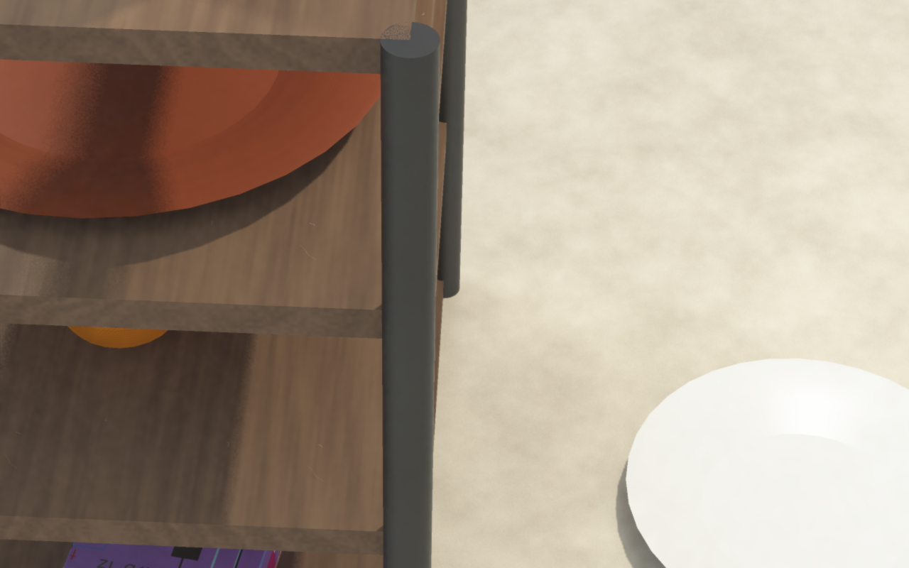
Camera distance of pixel (795,427) (feet)? No need to be exact. Digits only. Answer: 5
If you stretched a string from pixel (682,135) straight to pixel (212,339), how long would it be (feet)? No need to be exact. Digits only. Answer: 2
What's the camera's distance to pixel (212,339) (feet)? No need to be exact. Digits only. Answer: 4
Tell me if pixel (179,90) is farther away than pixel (623,446). Yes or no? Answer: No
Can you measure pixel (623,446) to pixel (231,281) (feet)? No need to be exact. Digits only. Answer: 2
